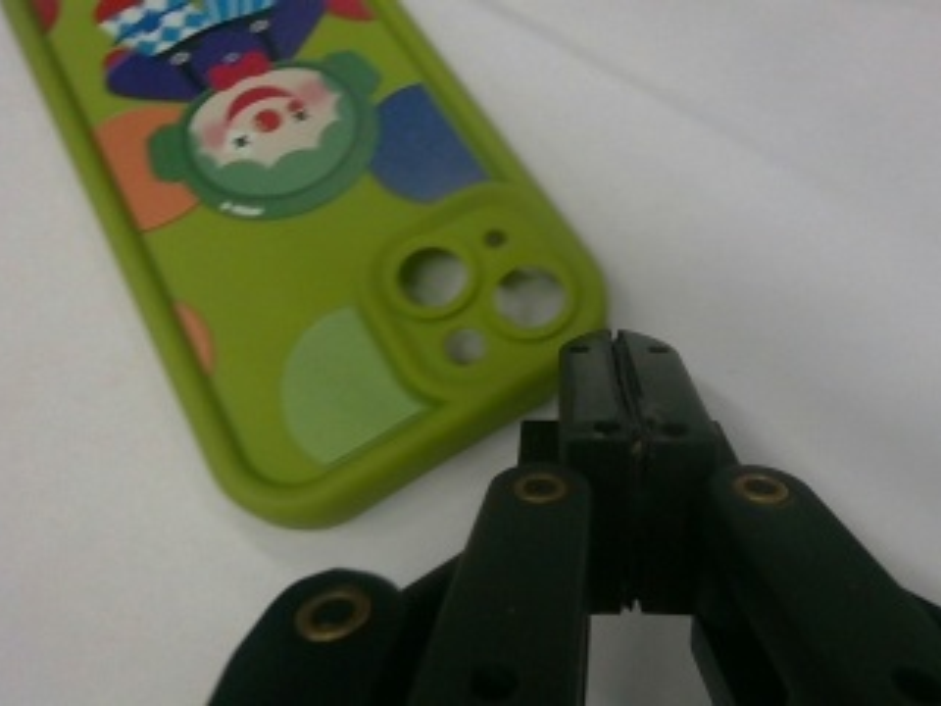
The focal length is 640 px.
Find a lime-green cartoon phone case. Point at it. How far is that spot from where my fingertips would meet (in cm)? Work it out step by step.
Where the fingertips would meet: at (599, 389), depth ≈ 11.2 cm
Lime-green cartoon phone case: at (357, 266), depth ≈ 12.0 cm
Forward = object depth − fingertip depth = 12.0 − 11.2 = 0.8 cm
Right of the fingertips ≈ -4.5 cm
Down from the fingertips ≈ -2.3 cm
Distance = √(forward² + right² + down²) = √(0.8² + (-4.5)² + (-2.3)²) = 5.1 cm
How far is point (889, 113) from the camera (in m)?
0.149
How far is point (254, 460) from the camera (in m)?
0.107
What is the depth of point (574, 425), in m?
0.078
